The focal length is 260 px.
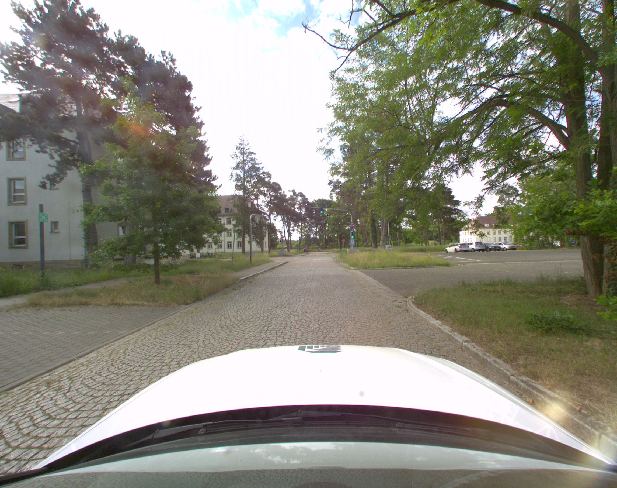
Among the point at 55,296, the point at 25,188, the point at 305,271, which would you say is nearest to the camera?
the point at 55,296

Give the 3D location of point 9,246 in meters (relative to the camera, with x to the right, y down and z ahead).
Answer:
(-23.89, 0.18, 21.61)

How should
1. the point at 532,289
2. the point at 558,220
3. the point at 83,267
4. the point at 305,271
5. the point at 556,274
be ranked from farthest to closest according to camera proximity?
the point at 83,267 > the point at 305,271 > the point at 556,274 > the point at 532,289 > the point at 558,220

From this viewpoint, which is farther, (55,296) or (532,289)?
(55,296)

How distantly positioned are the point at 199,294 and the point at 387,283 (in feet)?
23.0

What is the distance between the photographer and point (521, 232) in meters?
3.34

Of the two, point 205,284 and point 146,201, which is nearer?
point 205,284

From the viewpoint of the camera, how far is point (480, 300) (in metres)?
5.49

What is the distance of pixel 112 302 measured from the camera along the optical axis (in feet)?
26.7

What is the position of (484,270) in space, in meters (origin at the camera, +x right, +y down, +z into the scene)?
(9.04, 1.37, 13.10)

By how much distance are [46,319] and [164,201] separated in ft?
18.2

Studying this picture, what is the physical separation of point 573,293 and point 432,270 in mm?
9177

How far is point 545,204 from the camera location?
9.74ft

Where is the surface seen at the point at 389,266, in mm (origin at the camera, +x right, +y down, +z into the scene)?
(5427, 1509, 17314)

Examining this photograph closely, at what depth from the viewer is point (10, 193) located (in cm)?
2168

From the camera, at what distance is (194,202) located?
1101cm

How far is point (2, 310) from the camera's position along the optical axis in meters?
7.50

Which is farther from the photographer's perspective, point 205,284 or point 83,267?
point 83,267

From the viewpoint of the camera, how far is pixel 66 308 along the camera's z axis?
780 cm

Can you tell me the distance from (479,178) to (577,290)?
4.53 metres

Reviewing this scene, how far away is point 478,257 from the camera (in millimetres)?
22683

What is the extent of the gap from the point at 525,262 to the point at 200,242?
20.4 meters

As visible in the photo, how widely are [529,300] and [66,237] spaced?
94.8ft
